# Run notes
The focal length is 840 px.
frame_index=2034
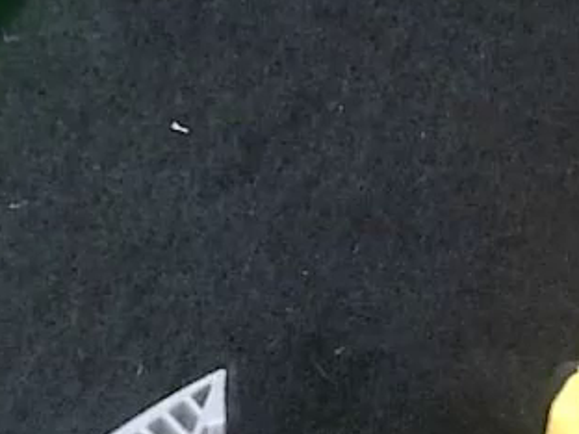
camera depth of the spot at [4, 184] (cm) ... 15
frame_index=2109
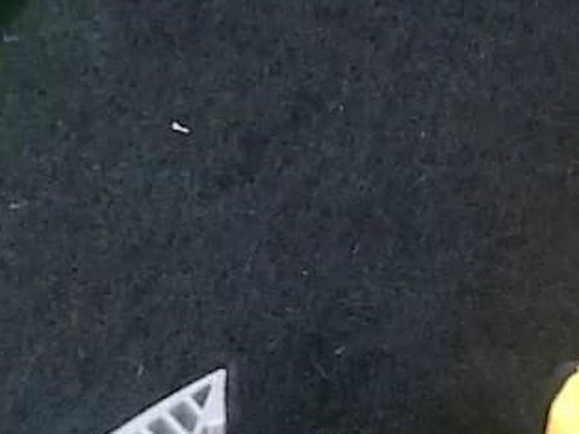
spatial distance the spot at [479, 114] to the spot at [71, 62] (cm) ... 7
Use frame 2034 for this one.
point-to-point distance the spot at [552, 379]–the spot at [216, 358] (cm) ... 6
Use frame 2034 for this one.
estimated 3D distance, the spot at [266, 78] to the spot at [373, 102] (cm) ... 2
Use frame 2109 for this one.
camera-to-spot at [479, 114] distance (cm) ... 16
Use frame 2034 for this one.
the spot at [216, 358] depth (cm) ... 15
